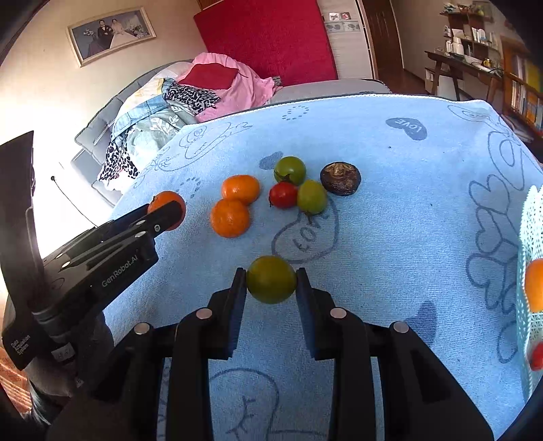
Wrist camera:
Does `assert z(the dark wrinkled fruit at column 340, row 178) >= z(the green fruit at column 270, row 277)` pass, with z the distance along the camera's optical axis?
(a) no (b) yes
b
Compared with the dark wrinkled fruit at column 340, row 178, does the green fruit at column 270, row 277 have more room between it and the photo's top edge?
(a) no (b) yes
b
